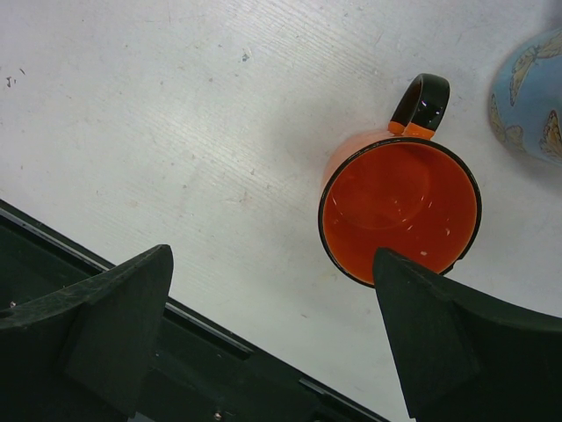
In standard pixel coordinates, does the orange mug near (x=399, y=211) have a larger x-coordinate than the blue butterfly mug near (x=531, y=105)? no
In a top-bottom mirrored copy of this photo, which side shows the orange mug near (x=399, y=211), right or left? right
Seen through the front of a slide of this image, which side holds the blue butterfly mug near (x=531, y=105), left or right? right
